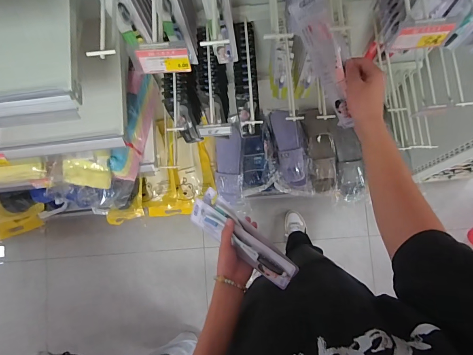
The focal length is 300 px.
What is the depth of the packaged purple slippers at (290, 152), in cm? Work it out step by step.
Opposite edges: (285, 111), (294, 193)
Real size ≈ 35.8 cm
Size in pixels = √((294 − 285)² + (193 − 111)²) = 82 px
Distance from the camera = focal length × real size ÷ size in pixels = 300 × 35.8 ÷ 82 = 131.0 cm
